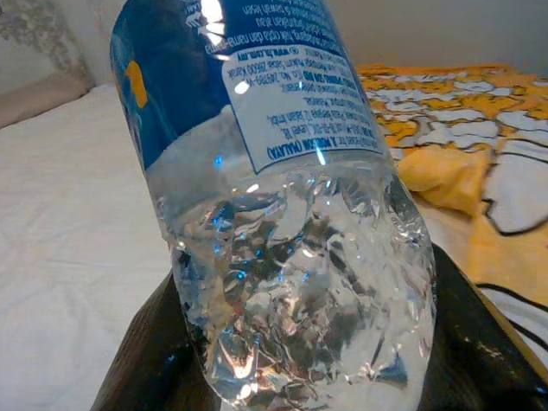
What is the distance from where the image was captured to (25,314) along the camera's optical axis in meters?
0.334

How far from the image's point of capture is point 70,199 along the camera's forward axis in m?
0.526

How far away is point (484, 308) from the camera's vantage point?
0.066 m

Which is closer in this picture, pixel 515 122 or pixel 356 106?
pixel 356 106

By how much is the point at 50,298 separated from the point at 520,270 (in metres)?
0.437

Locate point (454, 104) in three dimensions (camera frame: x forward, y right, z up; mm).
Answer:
(809, 416, 234)

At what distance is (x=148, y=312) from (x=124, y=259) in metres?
0.358

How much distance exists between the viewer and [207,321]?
6.6cm

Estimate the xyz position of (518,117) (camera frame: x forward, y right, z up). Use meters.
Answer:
(0.702, 0.489, 0.177)

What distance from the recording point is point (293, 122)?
2.64 inches

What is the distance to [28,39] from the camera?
1078mm

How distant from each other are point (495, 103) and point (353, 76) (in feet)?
2.928

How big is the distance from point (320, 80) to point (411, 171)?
1.343 ft

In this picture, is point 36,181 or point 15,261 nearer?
point 15,261

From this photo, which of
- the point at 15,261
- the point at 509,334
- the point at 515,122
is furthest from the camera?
the point at 515,122

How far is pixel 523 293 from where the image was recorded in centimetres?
28.8

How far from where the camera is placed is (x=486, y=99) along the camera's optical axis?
829 millimetres
